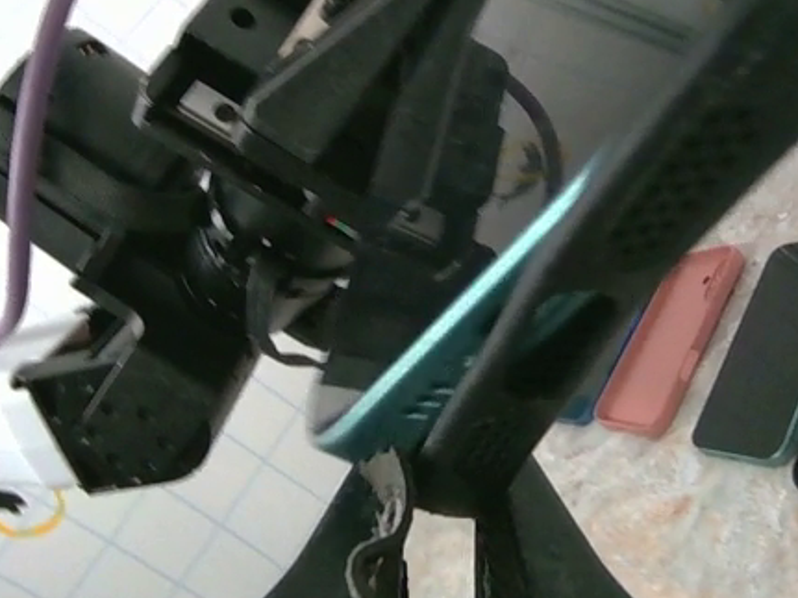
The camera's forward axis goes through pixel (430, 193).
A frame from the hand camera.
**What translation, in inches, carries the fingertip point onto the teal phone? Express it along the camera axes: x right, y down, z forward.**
[7.7, 2.2, 12.5]

